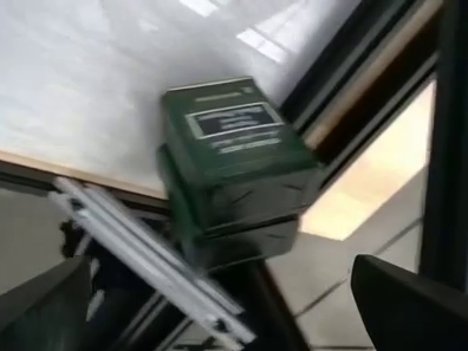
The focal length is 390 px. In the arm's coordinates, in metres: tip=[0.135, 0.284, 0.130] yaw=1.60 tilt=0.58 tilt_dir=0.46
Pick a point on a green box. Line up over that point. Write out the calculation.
Green box: at (234, 155)
Going straight down, the gripper lands at: (140, 29)
Gap right in the picture: about 0.032 m
Gap up in the picture: about -0.038 m
Picture right, in the arm's axes = (cos(yaw), sin(yaw)) = (cos(1.60), sin(1.60)) = (-0.029, 1.000)
Picture up, in the arm's axes = (-sin(yaw), cos(yaw)) = (-1.000, -0.029)
Move = gap right * picture right + gap up * picture up = 0.032 * (-0.029, 1.000) + (-0.038) * (-1.000, -0.029) = (0.037, 0.033) m
New position = tip + move = (0.135, 0.284) + (0.037, 0.033) = (0.172, 0.317) m
Length of the move = sqrt(0.037^2 + 0.033^2) = 0.050 m
Lined up already (within 0.02 m)? 0.050 >= 0.02, so no
